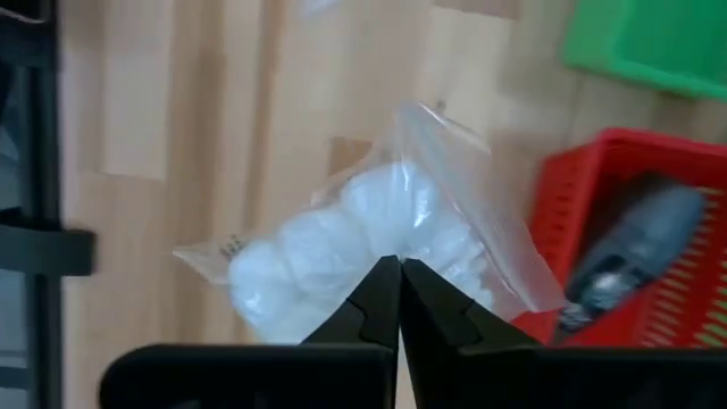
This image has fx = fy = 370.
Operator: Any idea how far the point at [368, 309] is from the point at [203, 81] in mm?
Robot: 171
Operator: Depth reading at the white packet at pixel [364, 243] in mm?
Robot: 131
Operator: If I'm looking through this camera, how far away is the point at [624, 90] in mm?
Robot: 205
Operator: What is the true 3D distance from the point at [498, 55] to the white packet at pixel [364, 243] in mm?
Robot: 137
